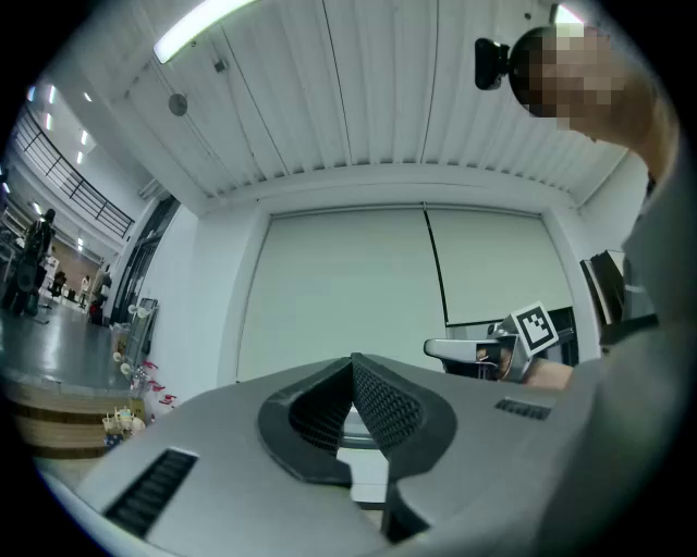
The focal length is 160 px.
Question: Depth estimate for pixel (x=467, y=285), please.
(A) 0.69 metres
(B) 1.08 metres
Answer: (B) 1.08 metres

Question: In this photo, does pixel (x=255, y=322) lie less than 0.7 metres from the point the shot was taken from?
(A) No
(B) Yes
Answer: (A) No

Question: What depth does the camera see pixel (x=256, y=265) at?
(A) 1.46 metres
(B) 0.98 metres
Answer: (A) 1.46 metres

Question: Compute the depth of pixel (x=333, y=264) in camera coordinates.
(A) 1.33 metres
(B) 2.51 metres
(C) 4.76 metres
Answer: (A) 1.33 metres

